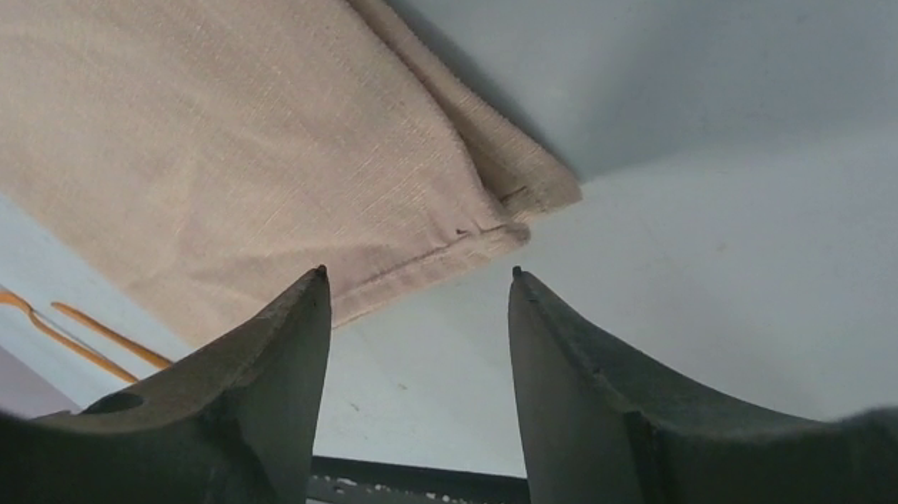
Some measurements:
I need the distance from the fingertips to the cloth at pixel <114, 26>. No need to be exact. About 13 cm.
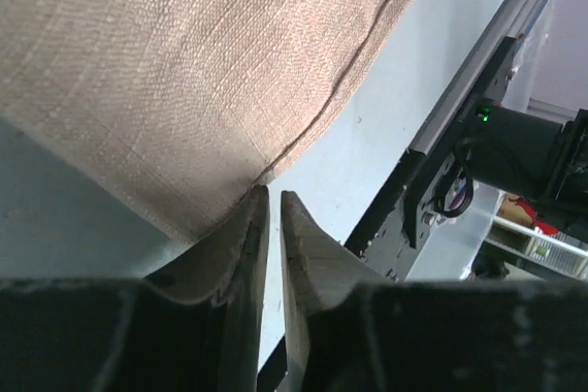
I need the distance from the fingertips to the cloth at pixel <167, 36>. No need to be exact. About 7 cm.
